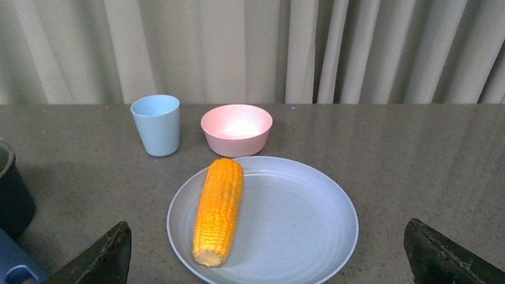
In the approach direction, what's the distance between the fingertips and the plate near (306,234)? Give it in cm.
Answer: 22.0 cm more.
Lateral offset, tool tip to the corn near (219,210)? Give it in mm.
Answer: It comes to 31 mm left.
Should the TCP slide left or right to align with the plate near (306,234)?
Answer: Right, judging by the image.
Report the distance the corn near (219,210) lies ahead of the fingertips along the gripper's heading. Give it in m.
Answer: Around 0.218 m forward.
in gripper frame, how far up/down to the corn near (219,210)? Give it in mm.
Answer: It's 173 mm down.
